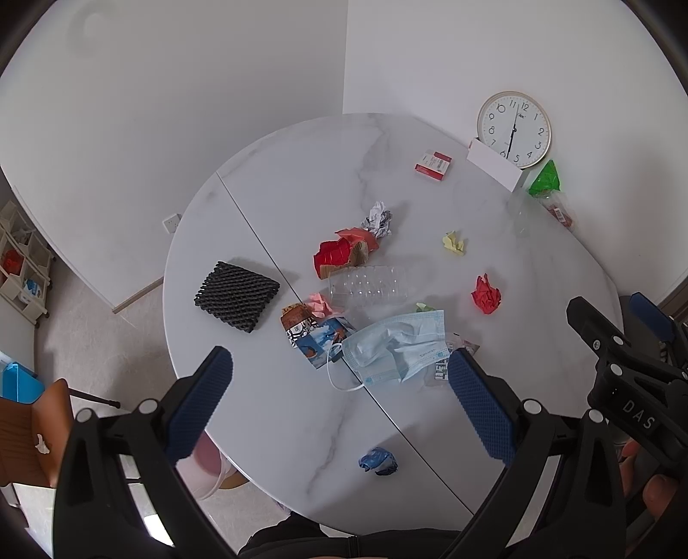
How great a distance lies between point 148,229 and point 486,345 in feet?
4.65

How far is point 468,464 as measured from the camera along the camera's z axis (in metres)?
0.28

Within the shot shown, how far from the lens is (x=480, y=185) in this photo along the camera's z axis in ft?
2.18

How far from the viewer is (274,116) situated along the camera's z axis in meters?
1.06

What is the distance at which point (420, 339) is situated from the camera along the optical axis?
379mm

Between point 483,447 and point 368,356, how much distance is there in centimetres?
24.1

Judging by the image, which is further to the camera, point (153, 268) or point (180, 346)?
point (153, 268)

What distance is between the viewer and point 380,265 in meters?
0.48

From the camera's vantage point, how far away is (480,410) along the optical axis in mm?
78

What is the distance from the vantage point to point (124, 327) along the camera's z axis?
1.14 meters

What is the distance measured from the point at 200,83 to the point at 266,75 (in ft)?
0.97

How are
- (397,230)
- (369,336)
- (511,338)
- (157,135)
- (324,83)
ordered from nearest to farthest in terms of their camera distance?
(369,336) → (511,338) → (397,230) → (157,135) → (324,83)

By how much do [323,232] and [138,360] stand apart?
49.88 inches

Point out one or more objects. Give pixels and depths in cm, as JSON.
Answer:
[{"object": "foil wad", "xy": [379, 219], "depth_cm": 48.5}, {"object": "crumpled red paper", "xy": [487, 295], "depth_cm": 40.5}, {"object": "wall clock", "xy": [514, 129], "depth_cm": 58.0}, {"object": "yellow paper ball", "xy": [455, 243], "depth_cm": 50.0}, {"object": "green bag", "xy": [545, 179], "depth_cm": 58.0}, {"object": "blue crumpled scrap", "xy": [379, 461], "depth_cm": 26.9}]

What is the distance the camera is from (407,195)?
604 mm

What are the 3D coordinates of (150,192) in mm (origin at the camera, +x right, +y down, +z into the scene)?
(-858, -390, 928)

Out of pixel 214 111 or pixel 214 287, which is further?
pixel 214 111

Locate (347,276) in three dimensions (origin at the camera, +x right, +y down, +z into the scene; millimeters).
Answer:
(14, -3, 466)
